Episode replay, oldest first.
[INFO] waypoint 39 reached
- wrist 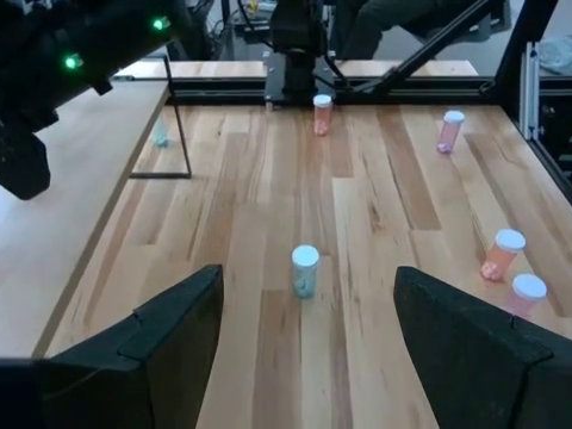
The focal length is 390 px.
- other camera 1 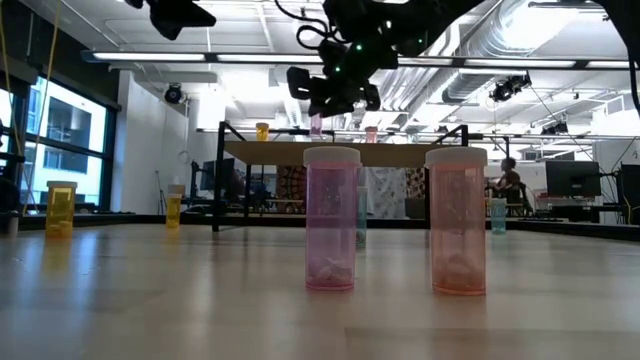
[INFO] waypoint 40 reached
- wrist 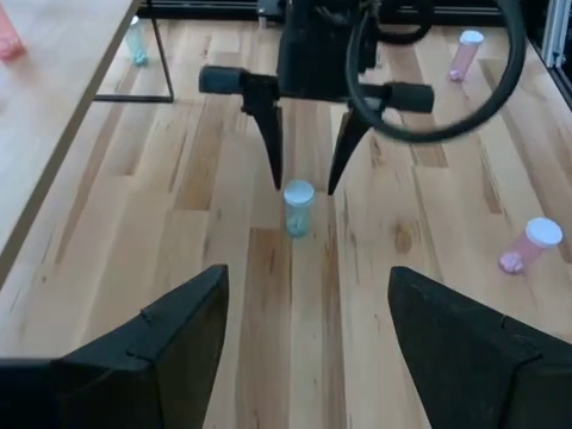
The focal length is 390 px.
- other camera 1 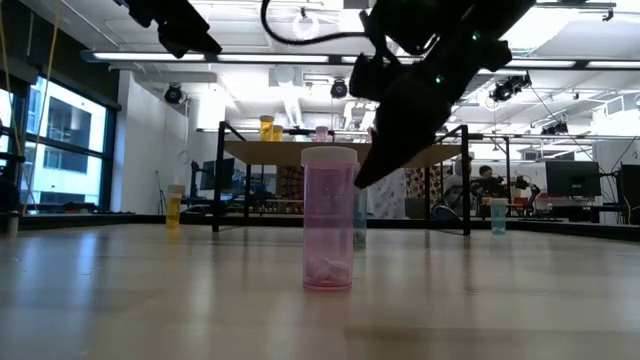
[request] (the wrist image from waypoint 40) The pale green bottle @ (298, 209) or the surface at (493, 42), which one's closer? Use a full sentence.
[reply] Between the surface at (493, 42) and the pale green bottle @ (298, 209), the one more in the foreground is the pale green bottle @ (298, 209).
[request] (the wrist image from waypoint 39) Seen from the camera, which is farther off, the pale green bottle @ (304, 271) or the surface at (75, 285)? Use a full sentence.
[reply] When the pale green bottle @ (304, 271) and the surface at (75, 285) are compared by camera distance, the farther is the pale green bottle @ (304, 271).
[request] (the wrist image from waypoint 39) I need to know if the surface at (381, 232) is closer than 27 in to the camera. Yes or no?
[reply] Yes.
